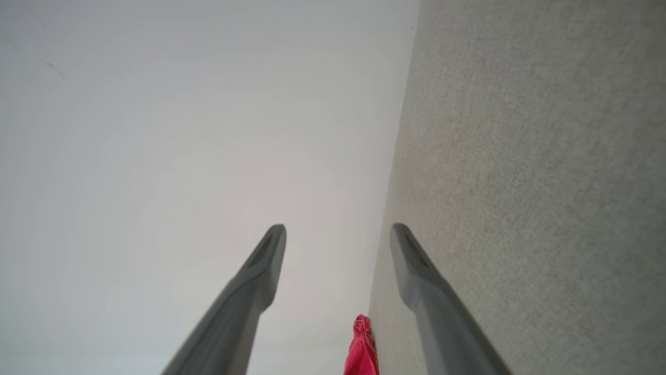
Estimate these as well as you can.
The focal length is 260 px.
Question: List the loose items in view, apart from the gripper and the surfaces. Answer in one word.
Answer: Cloth

Question: Nearer to camera: the point at (288,176), or the point at (436,26)?
Answer: The point at (436,26).

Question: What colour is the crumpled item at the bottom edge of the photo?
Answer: Pinkish red

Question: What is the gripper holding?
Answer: Nothing

